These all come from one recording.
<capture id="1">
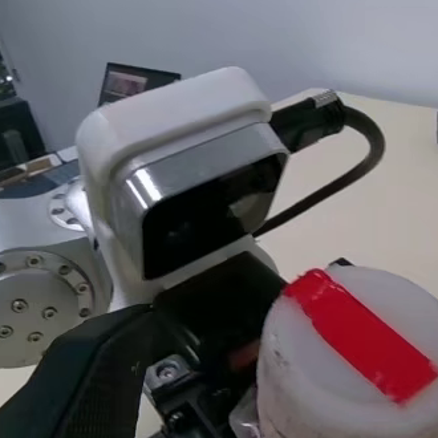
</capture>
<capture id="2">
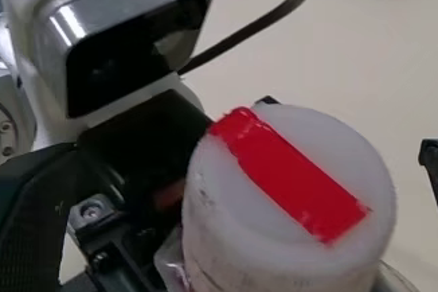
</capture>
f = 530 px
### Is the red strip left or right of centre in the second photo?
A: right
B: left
A

